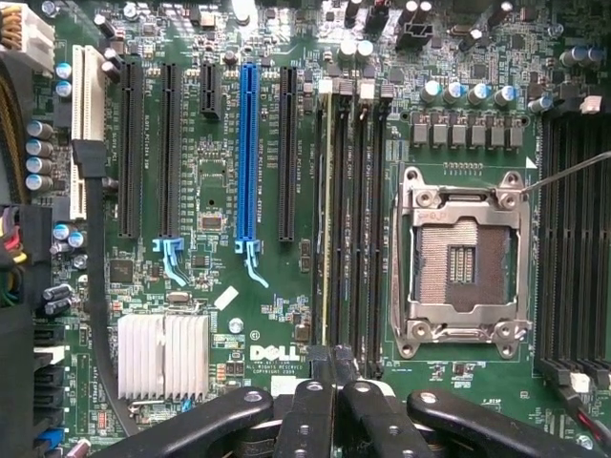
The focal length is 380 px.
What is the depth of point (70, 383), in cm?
20.0
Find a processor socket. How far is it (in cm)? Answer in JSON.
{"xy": [459, 279], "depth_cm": 20.3}
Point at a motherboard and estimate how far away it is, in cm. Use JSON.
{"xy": [385, 161], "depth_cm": 20.3}
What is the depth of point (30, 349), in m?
0.173
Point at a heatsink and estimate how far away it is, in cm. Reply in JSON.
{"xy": [162, 348], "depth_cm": 19.3}
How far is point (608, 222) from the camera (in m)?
0.206
